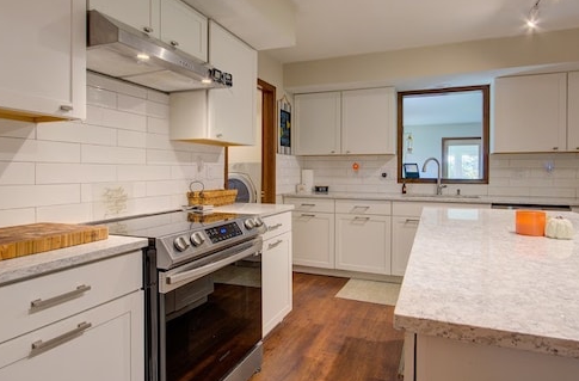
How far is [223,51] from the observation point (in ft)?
7.58

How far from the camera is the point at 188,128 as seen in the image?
2282 millimetres

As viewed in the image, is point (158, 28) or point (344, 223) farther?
point (344, 223)

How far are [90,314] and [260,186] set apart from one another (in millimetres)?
2529

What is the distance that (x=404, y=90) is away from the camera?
3.94 metres

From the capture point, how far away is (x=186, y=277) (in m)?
1.49

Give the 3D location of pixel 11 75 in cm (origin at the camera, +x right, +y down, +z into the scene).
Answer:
(-96, -40, 122)

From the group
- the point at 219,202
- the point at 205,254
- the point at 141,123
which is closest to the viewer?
the point at 205,254

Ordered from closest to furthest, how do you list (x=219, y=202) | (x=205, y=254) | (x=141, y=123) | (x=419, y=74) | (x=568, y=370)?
(x=568, y=370) < (x=205, y=254) < (x=141, y=123) < (x=219, y=202) < (x=419, y=74)

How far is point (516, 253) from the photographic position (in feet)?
3.93

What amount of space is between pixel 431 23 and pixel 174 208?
260 centimetres

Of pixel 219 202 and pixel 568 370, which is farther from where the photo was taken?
pixel 219 202

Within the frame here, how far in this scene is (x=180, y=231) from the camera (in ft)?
5.13

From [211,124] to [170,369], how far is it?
55.3 inches

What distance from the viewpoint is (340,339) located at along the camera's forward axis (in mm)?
2479

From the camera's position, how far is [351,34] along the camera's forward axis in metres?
3.13

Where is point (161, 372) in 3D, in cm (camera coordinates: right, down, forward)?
(-51, 72, 146)

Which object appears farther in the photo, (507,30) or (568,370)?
(507,30)

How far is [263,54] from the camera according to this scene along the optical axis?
354 cm

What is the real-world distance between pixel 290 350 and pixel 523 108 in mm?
3126

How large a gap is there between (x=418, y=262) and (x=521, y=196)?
3.15 meters

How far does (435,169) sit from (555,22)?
9.43ft

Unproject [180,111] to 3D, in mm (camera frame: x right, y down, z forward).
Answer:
(-716, -528, 2297)
